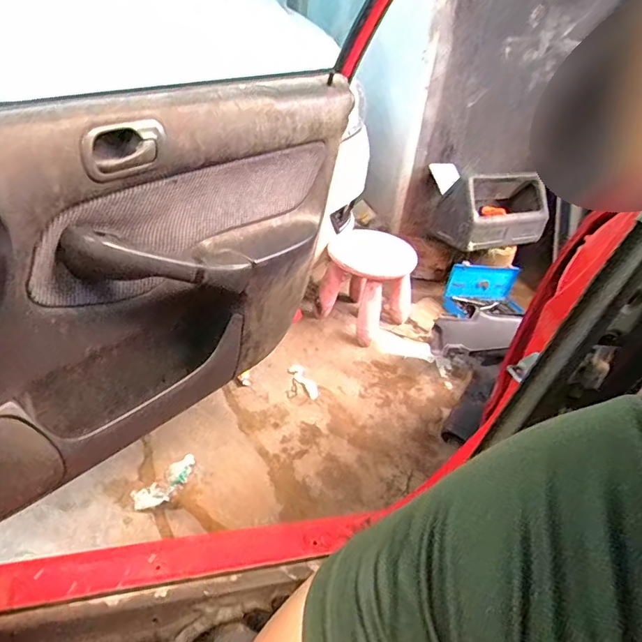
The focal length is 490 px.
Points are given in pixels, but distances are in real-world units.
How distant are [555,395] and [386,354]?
987 millimetres

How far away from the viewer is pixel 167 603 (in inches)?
26.98

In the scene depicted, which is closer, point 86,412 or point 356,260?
point 86,412

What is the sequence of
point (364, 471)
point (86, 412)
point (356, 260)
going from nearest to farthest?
point (86, 412), point (364, 471), point (356, 260)

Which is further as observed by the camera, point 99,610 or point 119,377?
point 119,377

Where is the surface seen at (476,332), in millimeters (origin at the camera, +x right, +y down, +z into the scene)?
(479, 36, 1524)

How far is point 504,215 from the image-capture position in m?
2.002

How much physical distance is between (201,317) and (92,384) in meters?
0.206

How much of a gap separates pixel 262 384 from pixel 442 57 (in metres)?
1.345

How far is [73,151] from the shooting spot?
0.598 meters

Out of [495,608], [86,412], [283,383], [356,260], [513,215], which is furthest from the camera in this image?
[513,215]

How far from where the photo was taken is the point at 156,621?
26.95 inches

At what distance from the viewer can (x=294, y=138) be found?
87.6cm

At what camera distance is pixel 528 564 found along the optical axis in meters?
0.168

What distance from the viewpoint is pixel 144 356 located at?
85.1 cm

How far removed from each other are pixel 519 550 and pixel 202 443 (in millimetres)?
1163

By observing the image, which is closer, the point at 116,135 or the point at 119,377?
the point at 116,135

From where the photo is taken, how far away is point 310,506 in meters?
1.152

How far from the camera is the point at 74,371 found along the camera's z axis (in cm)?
75.4

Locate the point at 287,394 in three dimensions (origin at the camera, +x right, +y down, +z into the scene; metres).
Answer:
(-0.096, 0.214, 1.435)

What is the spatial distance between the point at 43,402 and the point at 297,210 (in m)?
0.544

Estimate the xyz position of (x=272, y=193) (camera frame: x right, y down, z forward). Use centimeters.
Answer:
(-8.9, -23.5, 91.1)

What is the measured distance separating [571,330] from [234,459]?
88.1 centimetres
